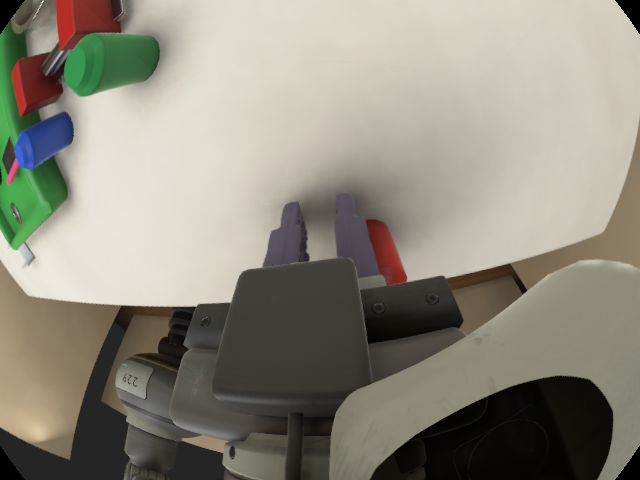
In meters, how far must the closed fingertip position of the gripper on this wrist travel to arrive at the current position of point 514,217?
0.191

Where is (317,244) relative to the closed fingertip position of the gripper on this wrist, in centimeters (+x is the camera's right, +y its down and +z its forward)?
(-0.2, 2.1, 3.0)

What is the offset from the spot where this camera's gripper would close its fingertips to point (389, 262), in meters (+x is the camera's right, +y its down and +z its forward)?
(0.042, 0.031, -0.021)

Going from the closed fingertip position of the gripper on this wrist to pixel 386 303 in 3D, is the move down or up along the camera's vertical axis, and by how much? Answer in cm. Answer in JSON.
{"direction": "down", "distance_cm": 3.7}

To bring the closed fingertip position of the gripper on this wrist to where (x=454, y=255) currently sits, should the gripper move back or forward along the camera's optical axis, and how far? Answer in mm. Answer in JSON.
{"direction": "forward", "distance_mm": 41}

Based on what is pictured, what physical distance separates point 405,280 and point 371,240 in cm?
3.6

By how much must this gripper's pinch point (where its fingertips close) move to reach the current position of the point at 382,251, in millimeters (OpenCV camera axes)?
(40, 25, -14)

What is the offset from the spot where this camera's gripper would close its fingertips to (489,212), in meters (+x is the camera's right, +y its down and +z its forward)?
(0.151, -0.007, 0.008)

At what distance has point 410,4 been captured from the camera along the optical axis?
73 millimetres

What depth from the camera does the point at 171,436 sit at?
33.1 cm

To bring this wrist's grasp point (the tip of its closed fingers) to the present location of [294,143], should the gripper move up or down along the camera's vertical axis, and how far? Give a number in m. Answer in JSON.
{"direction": "up", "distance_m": 0.043}

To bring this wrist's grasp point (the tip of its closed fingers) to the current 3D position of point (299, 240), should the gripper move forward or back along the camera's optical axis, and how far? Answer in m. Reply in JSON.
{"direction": "back", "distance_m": 0.037}

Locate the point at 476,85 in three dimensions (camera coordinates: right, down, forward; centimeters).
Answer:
(10.3, -10.2, 10.1)

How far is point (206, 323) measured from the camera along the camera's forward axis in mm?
72

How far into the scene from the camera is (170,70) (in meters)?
0.095

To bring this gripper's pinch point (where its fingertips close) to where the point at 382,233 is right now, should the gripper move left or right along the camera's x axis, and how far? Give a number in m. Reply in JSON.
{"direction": "right", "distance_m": 0.044}

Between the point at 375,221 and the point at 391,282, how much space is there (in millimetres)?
55

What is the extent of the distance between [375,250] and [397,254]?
1.7cm

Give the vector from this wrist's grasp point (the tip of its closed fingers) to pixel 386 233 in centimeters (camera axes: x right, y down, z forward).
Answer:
(4.8, 1.3, 0.4)

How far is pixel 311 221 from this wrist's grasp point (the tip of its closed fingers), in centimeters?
1.7
